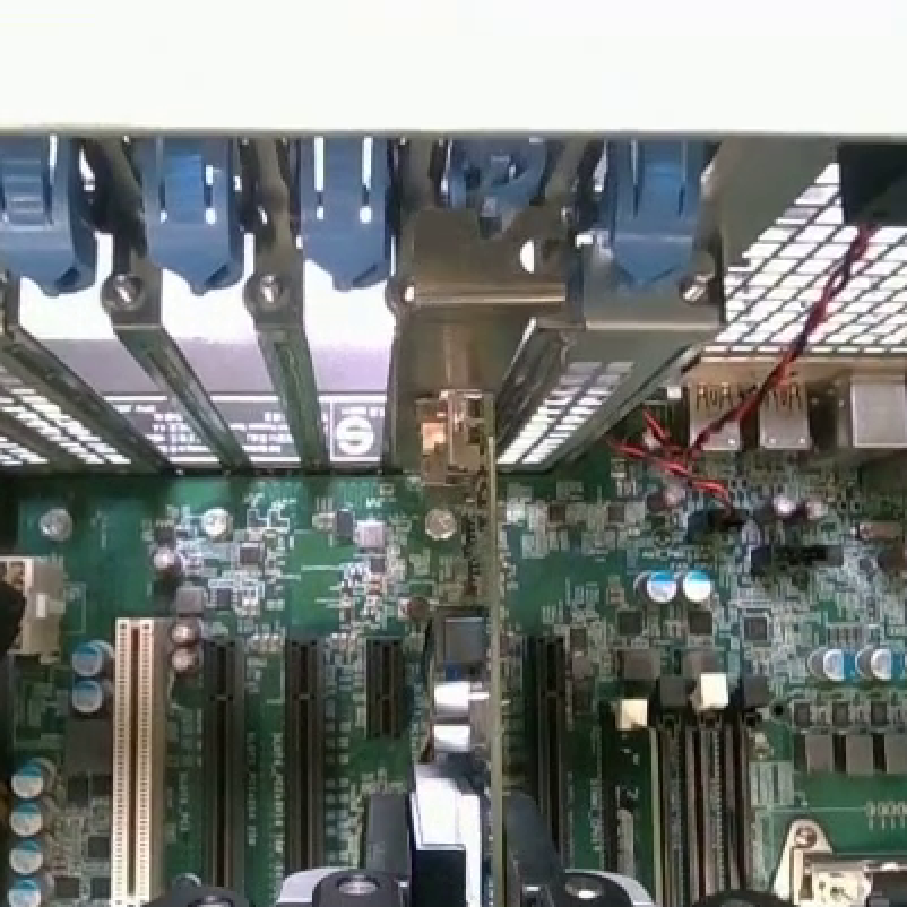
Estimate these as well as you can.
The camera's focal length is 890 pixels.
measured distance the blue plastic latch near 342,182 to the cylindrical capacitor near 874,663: 18.9 centimeters
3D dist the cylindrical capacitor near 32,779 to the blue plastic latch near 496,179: 17.8 centimeters
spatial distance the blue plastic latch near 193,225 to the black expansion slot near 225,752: 14.4 centimeters
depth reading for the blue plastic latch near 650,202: 11.3 centimeters
